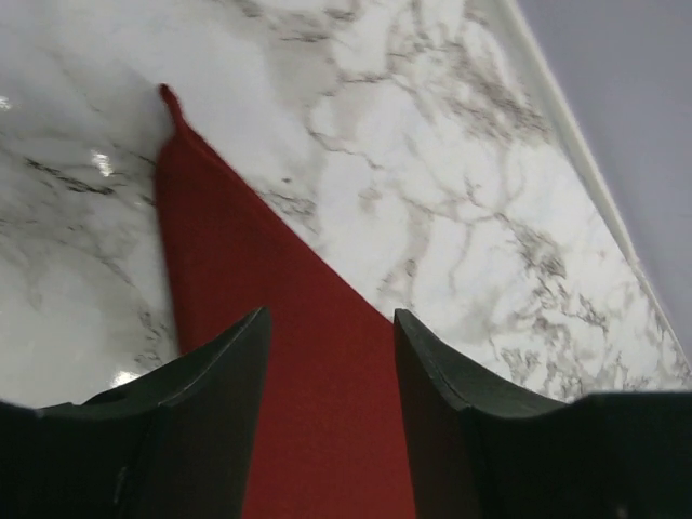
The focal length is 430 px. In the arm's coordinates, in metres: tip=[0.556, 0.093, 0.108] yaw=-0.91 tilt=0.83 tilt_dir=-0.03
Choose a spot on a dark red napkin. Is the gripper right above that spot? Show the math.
Dark red napkin: pixel (330, 460)
Where the gripper would land: (242, 266)
Gap right in the picture ≈ 0.052 m
Gap up in the picture ≈ -0.146 m
Picture right, in the arm's axes = (cos(yaw), sin(yaw)) = (cos(-0.91), sin(-0.91)) = (0.614, -0.790)
Picture up, in the arm's axes = (-sin(yaw), cos(yaw)) = (0.790, 0.614)
Move = gap right × picture right + gap up × picture up = 0.052 × (0.614, -0.790) + (-0.146) × (0.790, 0.614) = (-0.083, -0.131) m
Goal = tip + move = (0.556, 0.093) + (-0.083, -0.131) = (0.473, -0.038) m
Distance to move = √((-0.083)² + (-0.131)²) = 0.155 m
Lined up (within 0.02 m)? 0.155 ≥ 0.02, so no
